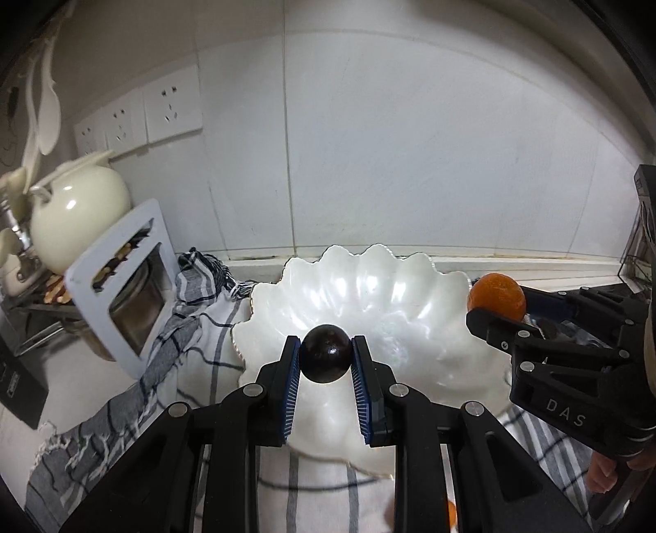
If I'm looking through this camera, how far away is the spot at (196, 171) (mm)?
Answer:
approx. 279 millimetres
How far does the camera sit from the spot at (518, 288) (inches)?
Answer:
approx. 5.1 inches
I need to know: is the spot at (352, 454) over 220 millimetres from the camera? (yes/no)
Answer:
no
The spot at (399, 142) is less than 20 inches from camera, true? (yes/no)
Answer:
yes
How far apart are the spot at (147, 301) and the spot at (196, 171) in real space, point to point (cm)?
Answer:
approx. 18.5 centimetres
